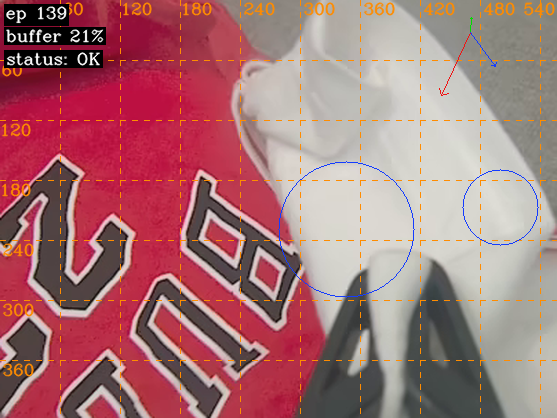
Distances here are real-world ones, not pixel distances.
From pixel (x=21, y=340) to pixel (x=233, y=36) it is 138 millimetres.
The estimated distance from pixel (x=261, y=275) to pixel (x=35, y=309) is 89 millimetres.
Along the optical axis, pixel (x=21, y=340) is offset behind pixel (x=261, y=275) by 34 millimetres.
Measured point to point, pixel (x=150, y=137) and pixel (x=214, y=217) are 58 millimetres apart.
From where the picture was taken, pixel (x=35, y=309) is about 258 millimetres away.
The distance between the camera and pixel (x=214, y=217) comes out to 241 millimetres.
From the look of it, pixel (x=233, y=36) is 283 millimetres from the camera.
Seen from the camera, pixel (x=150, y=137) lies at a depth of 281 millimetres.
